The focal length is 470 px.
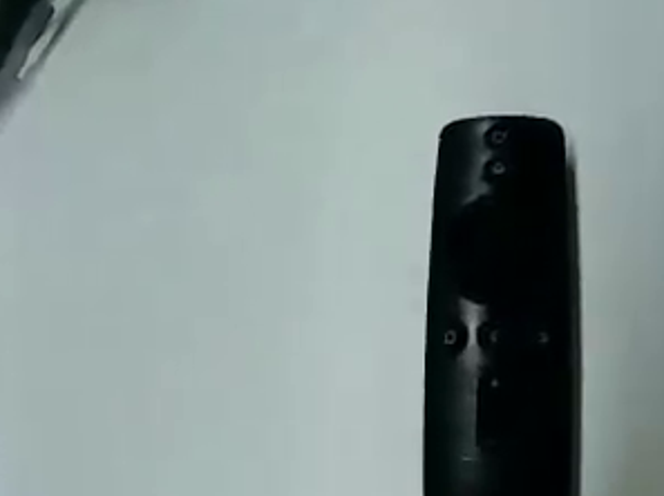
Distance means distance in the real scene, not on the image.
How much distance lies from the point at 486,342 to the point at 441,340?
11 millimetres

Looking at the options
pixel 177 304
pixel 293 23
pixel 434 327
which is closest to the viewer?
pixel 434 327

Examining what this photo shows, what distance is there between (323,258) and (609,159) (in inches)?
3.70

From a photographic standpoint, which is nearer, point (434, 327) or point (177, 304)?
point (434, 327)

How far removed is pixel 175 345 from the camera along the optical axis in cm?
16.4

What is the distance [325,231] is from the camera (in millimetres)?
153

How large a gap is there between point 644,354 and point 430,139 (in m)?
0.09

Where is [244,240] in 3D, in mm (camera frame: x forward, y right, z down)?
(166, -31, -4)

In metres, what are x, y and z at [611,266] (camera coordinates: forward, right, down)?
(0.115, 0.077, 0.003)

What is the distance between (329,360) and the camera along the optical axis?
13.8 cm

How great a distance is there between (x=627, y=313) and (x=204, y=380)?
0.14 m

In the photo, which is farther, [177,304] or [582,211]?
[177,304]

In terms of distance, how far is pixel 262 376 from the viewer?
14.5 centimetres

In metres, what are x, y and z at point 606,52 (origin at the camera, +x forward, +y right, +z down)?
(0.140, 0.090, -0.077)

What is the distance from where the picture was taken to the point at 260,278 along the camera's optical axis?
6.20 inches

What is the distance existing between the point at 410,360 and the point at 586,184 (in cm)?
7.4

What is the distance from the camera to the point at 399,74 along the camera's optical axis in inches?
6.56

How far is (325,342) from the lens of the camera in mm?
140

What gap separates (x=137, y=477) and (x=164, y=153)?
0.13m

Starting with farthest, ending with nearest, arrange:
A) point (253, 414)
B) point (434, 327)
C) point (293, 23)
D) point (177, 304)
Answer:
point (293, 23) > point (177, 304) > point (253, 414) > point (434, 327)

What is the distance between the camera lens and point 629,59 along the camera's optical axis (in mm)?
136

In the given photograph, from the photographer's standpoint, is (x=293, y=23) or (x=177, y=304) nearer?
(x=177, y=304)

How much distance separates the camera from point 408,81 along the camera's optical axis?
164mm
